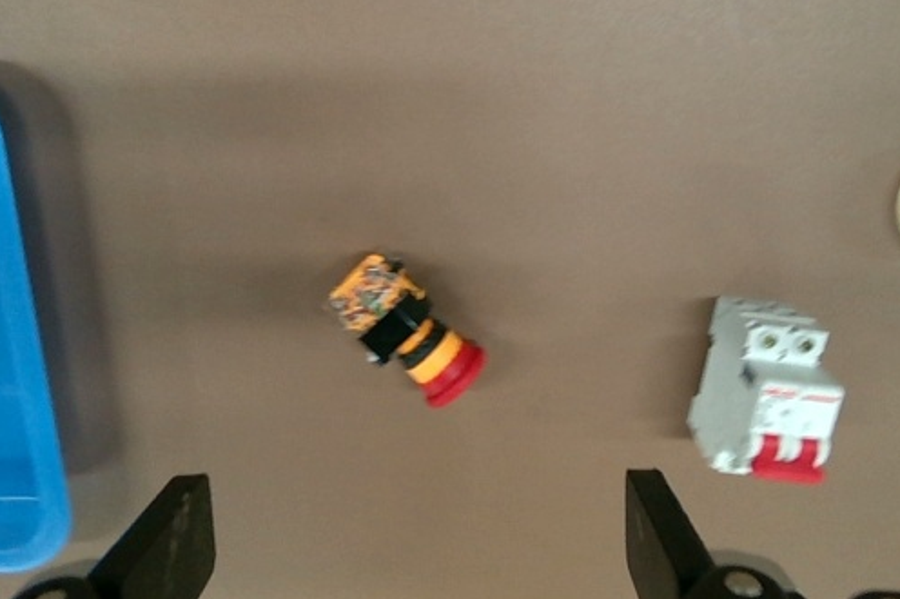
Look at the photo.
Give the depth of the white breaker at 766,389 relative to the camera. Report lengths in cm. The depth of the white breaker at 766,389 is 30.1 centimeters.
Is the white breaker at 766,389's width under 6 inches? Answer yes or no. yes
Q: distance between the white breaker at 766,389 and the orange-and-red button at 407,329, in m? The direct distance between the white breaker at 766,389 and the orange-and-red button at 407,329 works out to 0.161 meters.
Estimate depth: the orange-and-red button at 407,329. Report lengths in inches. The range from the camera to the orange-and-red button at 407,329 is 12.9 inches.
